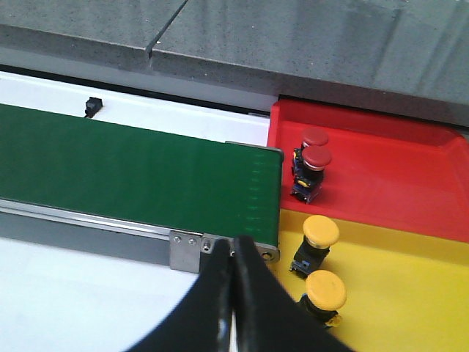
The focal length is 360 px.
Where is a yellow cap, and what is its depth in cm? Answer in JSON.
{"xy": [326, 291], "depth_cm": 32.6}
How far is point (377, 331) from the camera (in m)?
0.379
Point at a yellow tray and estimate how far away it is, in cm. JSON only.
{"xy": [406, 279], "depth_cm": 42.9}
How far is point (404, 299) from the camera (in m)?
0.409
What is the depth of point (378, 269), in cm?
43.5
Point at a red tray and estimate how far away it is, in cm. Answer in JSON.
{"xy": [398, 171], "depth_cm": 57.1}
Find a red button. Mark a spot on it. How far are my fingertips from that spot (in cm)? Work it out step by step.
Where the fingertips would meet: pixel (241, 266), depth ~ 11.7 cm
Red button: pixel (315, 136), depth ~ 49.3 cm
Ahead = object depth - fingertip depth = 49.3 - 11.7 = 37.6 cm
Right of the fingertips ~ 11.1 cm
Down from the fingertips ~ -7.5 cm
Total distance = sqrt(ahead**2 + right**2 + down**2) = sqrt(37.6**2 + 11.1**2 + (-7.5)**2) = 39.9 cm
